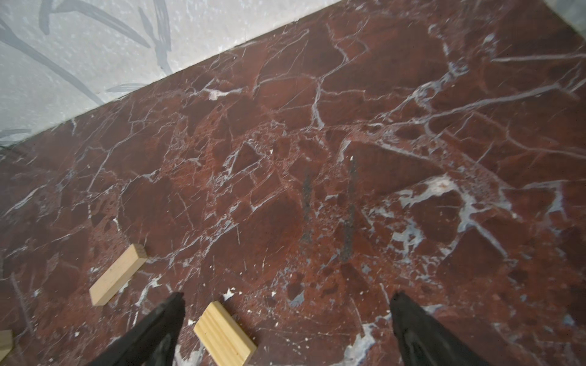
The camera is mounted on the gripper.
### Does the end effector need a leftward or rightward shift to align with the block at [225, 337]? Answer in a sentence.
The lateral correction needed for the block at [225, 337] is to the left.

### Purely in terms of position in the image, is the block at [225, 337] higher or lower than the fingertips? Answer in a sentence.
The block at [225, 337] is lower in the image.

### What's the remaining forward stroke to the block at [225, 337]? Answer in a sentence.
Along the tool axis, the block at [225, 337] sits beyond the tool tip by 2.0 inches.

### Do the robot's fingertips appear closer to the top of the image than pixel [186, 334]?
Yes.

